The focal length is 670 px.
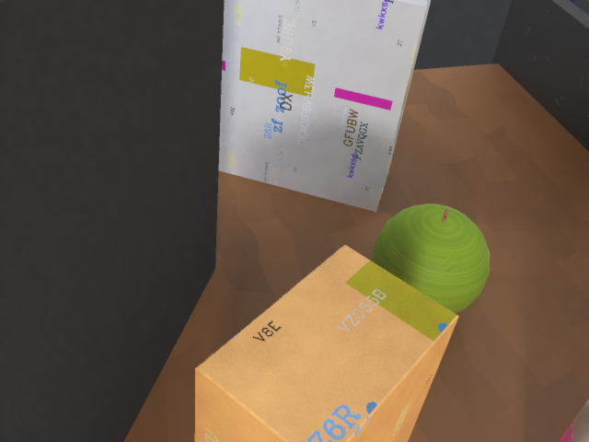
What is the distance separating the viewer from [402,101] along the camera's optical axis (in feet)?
1.650

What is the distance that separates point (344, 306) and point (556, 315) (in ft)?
0.941

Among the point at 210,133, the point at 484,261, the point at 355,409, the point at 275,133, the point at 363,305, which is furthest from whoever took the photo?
the point at 275,133

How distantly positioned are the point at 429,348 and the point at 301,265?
9.93 inches

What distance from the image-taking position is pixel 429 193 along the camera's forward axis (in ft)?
1.981

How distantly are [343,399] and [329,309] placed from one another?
43mm

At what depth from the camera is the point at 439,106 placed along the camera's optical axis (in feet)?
2.354

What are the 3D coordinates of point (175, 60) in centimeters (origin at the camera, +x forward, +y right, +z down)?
(32.1, -5.7, -7.7)

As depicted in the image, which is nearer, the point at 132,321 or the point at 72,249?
the point at 72,249

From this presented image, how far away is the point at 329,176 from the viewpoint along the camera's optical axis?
0.566 m

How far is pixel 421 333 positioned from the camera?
10.99 inches

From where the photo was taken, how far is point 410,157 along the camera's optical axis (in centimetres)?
64.2

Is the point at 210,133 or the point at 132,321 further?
the point at 210,133

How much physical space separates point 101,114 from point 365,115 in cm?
29.2

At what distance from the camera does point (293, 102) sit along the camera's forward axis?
0.530 meters

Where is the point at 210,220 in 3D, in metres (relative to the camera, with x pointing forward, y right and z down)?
(0.459, -0.057, 0.000)

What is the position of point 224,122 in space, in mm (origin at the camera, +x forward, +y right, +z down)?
(562, -59, -82)

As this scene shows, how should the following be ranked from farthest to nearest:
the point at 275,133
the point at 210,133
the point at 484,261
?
the point at 275,133 → the point at 484,261 → the point at 210,133

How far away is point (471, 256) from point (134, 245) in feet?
0.753

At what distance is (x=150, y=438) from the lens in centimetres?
40.1

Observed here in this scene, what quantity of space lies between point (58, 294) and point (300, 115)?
12.17 inches

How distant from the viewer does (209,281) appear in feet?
1.638
